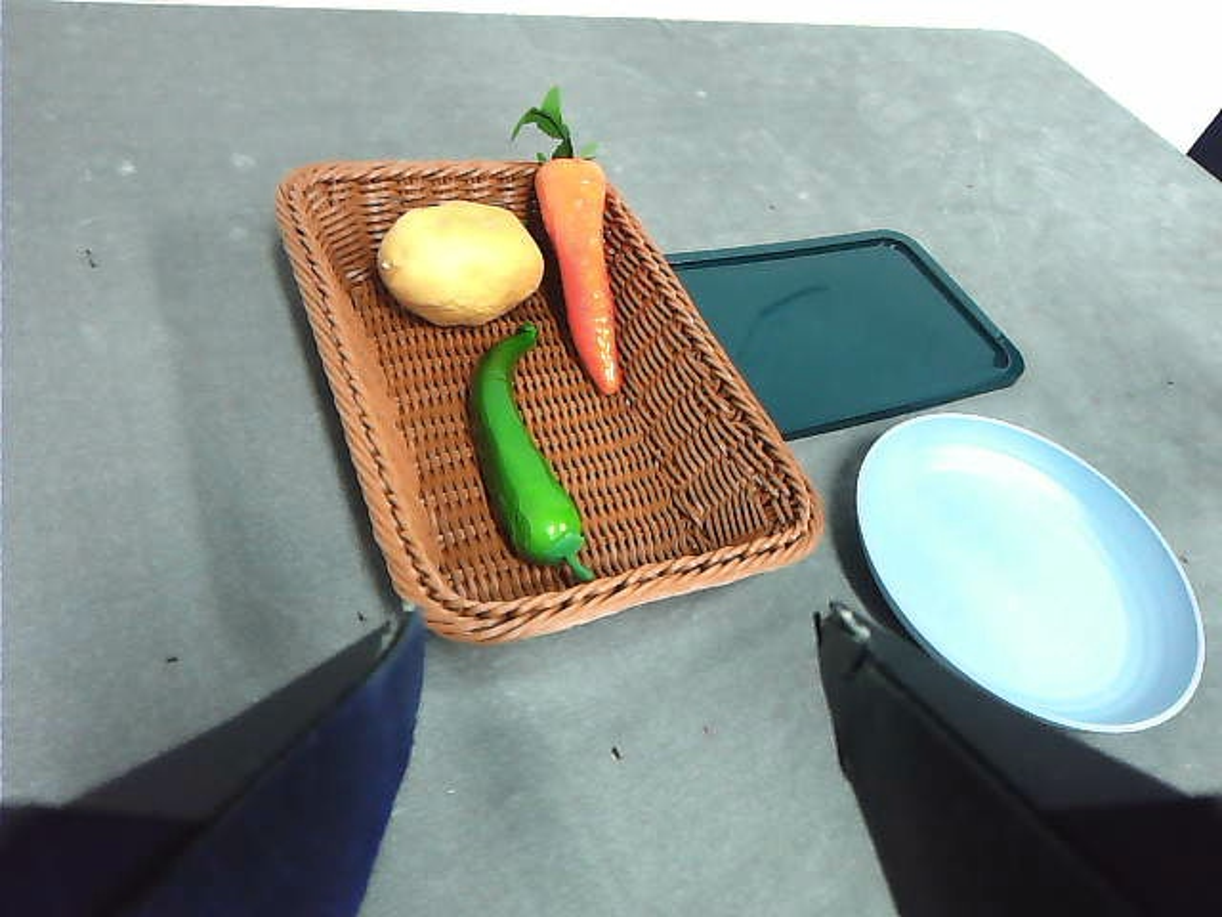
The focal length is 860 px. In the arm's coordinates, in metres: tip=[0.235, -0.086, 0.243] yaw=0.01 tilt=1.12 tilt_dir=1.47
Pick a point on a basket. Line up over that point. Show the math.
Basket: pixel (344, 381)
Going straight down, the gripper lands: below the picture
Gap right in the picture ≈ -0.088 m
Gap up in the picture ≈ 0.210 m
Picture right, in the arm's axes = (cos(yaw), sin(yaw)) = (cos(0.01), sin(0.01)) = (1.000, 0.010)
Picture up, in the arm's axes = (-sin(yaw), cos(yaw)) = (-0.010, 1.000)
Move = gap right * picture right + gap up * picture up = -0.088 * (1.000, 0.010) + 0.210 * (-0.010, 1.000) = (-0.090, 0.209) m
Target = tip + move = (0.235, -0.086) + (-0.090, 0.209) = (0.145, 0.123) m
Length of the move = sqrt((-0.090)^2 + 0.209^2) = 0.228 m
Lined up before moving (within 0.02 m)? 0.228 >= 0.02, so no
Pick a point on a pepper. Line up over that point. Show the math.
Pepper: pixel (514, 459)
Going straight down, the gripper lands: below the picture
Gap right in the picture ≈ -0.011 m
Gap up in the picture ≈ 0.203 m
Picture right, in the arm's axes = (cos(yaw), sin(yaw)) = (cos(0.01), sin(0.01)) = (1.000, 0.010)
Picture up, in the arm's axes = (-sin(yaw), cos(yaw)) = (-0.010, 1.000)
Move = gap right * picture right + gap up * picture up = -0.011 * (1.000, 0.010) + 0.203 * (-0.010, 1.000) = (-0.013, 0.203) m
Target = tip + move = (0.235, -0.086) + (-0.013, 0.203) = (0.222, 0.117) m
Length of the move = sqrt((-0.013)^2 + 0.203^2) = 0.203 m
Lined up before moving (within 0.02 m)? 0.203 >= 0.02, so no
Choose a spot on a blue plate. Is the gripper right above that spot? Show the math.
Blue plate: pixel (1127, 633)
Going straight down, the gripper lands: below the picture
Gap right in the picture ≈ 0.330 m
Gap up in the picture ≈ 0.182 m
Picture right, in the arm's axes = (cos(yaw), sin(yaw)) = (cos(0.01), sin(0.01)) = (1.000, 0.010)
Picture up, in the arm's axes = (-sin(yaw), cos(yaw)) = (-0.010, 1.000)
Move = gap right * picture right + gap up * picture up = 0.330 * (1.000, 0.010) + 0.182 * (-0.010, 1.000) = (0.328, 0.185) m
Target = tip + move = (0.235, -0.086) + (0.328, 0.185) = (0.563, 0.099) m
Length of the move = sqrt(0.328^2 + 0.185^2) = 0.377 m
Lined up (within 0.02 m)? 0.377 >= 0.02, so no
